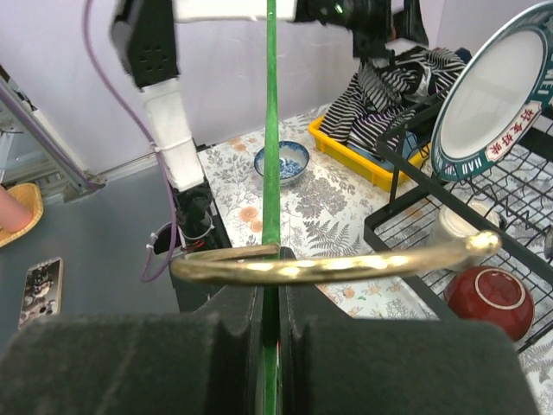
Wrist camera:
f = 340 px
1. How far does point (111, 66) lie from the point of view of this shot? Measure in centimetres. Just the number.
72
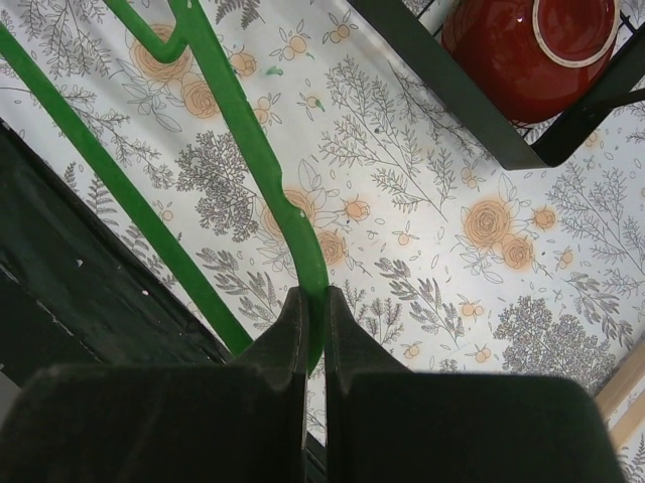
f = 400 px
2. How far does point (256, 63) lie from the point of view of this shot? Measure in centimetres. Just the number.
29
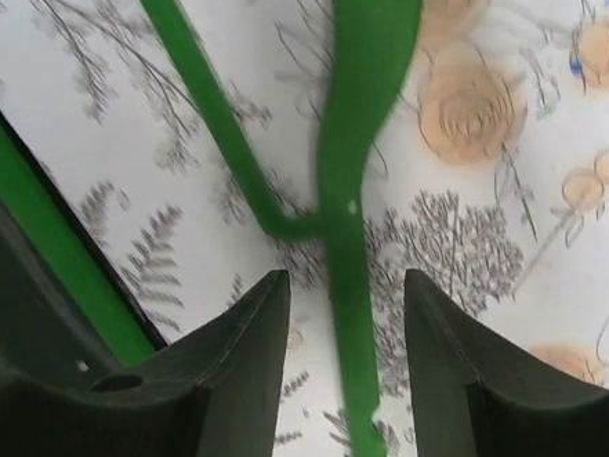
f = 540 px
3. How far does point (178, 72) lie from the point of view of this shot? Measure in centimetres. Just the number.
14
